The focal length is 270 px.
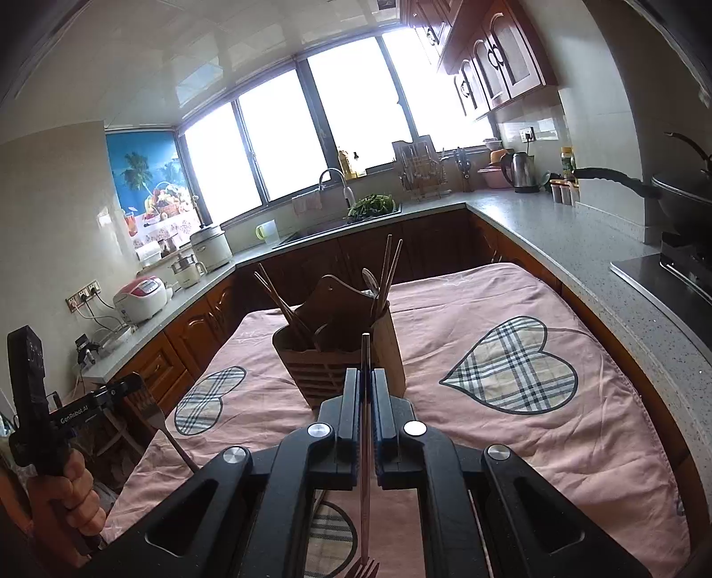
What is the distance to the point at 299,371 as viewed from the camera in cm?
36.3

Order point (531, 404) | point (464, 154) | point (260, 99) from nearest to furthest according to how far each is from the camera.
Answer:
point (531, 404)
point (464, 154)
point (260, 99)

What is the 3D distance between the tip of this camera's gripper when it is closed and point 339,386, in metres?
0.236

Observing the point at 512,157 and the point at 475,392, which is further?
the point at 512,157

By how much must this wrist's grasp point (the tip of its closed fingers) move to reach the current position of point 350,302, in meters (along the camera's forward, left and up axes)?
(0.225, 0.015, 0.041)

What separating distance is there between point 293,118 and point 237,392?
2172 mm

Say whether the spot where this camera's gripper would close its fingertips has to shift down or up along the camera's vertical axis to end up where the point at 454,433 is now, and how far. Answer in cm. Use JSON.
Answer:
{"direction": "down", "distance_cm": 11.6}

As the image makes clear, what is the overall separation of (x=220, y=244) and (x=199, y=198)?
94.5 centimetres

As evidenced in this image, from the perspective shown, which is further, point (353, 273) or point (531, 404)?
point (353, 273)

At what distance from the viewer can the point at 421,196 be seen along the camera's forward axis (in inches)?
64.40

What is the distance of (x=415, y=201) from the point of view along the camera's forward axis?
165.8 cm

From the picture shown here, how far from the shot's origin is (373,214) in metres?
1.549

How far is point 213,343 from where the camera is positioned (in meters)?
1.341

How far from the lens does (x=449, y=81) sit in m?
1.408

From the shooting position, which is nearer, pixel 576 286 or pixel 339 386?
pixel 339 386

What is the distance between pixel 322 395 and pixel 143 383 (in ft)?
0.797

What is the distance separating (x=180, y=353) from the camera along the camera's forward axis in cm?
110.3

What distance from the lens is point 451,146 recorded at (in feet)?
5.695

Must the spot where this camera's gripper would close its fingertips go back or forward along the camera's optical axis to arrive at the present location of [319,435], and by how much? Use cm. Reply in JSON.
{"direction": "back", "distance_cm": 5.5}

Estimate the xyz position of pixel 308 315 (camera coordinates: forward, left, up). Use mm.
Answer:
(386, 76, -14)

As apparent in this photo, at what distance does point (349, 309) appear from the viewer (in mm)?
358

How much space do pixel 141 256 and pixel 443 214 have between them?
1922mm

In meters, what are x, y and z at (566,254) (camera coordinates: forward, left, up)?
(0.475, -0.453, 0.112)

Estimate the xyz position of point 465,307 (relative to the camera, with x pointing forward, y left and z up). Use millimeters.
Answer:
(527, -208, -4)

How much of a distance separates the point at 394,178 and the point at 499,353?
167.0 centimetres

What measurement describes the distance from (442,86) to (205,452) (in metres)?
2.406

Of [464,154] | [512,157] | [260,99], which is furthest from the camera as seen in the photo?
[260,99]
